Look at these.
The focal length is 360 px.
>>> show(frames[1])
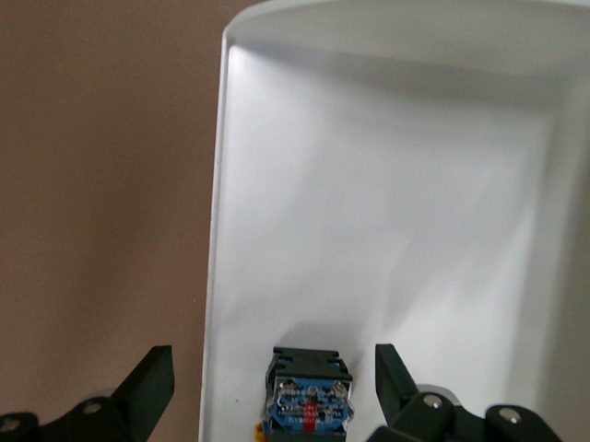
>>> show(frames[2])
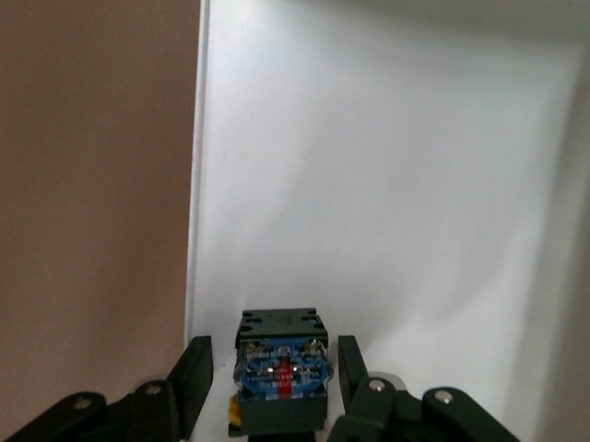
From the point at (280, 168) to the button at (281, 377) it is 8 cm.
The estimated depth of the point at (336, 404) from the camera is 16 cm.
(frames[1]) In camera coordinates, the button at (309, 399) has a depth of 15 cm.
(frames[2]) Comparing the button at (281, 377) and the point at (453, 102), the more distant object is the point at (453, 102).
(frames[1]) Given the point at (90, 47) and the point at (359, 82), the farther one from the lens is the point at (90, 47).
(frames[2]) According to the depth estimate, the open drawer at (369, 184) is 15 cm from the camera.
